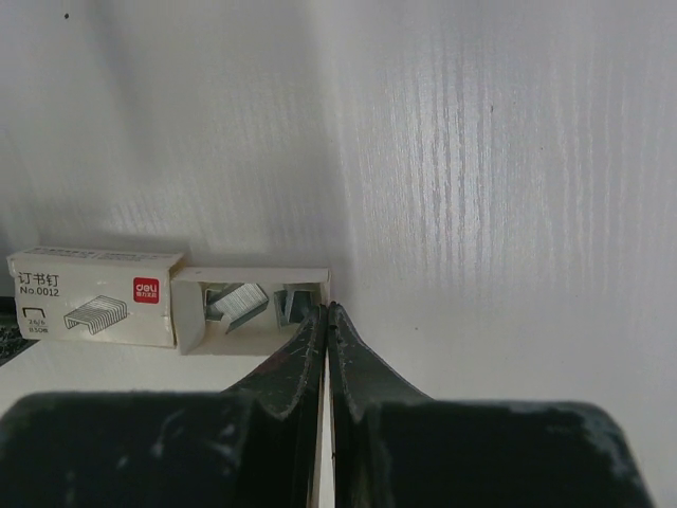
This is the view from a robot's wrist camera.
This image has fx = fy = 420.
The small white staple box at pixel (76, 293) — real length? about 2.1 inches
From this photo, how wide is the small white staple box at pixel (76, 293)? about 1.2 inches
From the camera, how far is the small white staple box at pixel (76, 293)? about 5.4 inches
